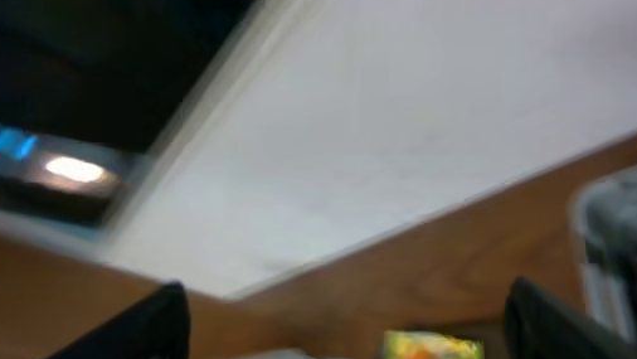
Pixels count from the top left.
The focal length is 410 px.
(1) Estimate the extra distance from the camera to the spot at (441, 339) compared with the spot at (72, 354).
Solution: Roughly 44.2 centimeters.
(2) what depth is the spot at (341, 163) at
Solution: Maybe 54.5 centimeters.
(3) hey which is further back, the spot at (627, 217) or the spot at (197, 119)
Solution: My answer is the spot at (197, 119).
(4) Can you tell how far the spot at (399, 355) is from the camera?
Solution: About 54.6 centimeters from the camera.
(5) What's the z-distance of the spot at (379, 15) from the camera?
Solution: Roughly 35.1 centimeters from the viewpoint.
